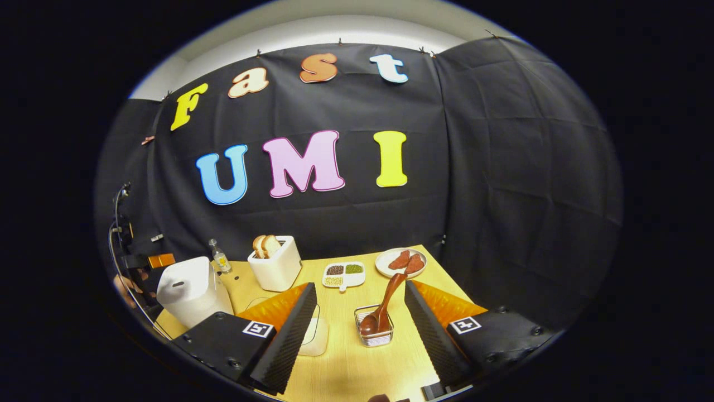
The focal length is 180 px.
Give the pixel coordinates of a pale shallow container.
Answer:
[314,335]

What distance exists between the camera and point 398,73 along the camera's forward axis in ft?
2.333

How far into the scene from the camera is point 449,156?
867mm

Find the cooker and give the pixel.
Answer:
[192,287]

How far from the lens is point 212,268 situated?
41.8 centimetres

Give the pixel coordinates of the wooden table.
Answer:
[357, 369]

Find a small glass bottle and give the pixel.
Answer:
(220,258)

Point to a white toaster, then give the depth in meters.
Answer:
[276,264], 0.519 meters

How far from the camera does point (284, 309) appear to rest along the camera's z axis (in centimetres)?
9.1

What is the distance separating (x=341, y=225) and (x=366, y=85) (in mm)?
822

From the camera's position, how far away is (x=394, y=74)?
2.331 feet

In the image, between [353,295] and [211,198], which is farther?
[211,198]

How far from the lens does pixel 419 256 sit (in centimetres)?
63.9

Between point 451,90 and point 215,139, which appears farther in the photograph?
point 451,90

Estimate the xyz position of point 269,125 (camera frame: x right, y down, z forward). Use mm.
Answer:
(-417, -428, 691)

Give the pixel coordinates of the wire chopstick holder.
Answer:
(375, 330)

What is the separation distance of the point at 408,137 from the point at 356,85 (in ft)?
1.348

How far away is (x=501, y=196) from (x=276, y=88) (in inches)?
48.31

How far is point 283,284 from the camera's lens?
0.533 meters

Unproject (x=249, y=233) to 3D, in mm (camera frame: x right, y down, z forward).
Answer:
(-563, 165, 790)

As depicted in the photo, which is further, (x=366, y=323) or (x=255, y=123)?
(x=255, y=123)

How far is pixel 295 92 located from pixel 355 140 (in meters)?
0.426

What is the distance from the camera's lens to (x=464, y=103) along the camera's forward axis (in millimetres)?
675
